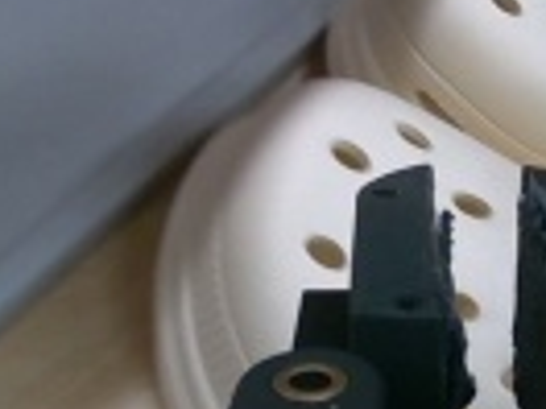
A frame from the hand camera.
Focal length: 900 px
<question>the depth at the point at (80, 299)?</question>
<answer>247 mm</answer>
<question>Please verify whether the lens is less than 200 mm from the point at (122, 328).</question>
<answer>no</answer>
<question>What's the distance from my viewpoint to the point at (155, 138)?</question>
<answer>261 mm</answer>
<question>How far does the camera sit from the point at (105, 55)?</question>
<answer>270 mm</answer>
